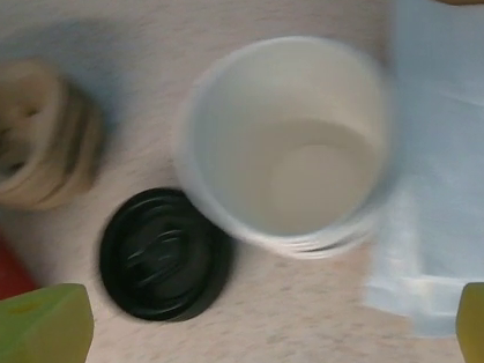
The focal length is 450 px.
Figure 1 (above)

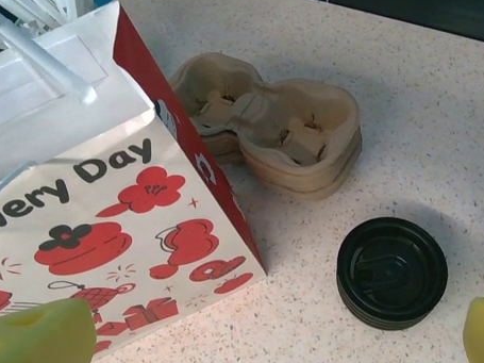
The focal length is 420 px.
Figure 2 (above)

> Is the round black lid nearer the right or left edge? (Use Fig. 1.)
Left.
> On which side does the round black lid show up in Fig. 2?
Right.
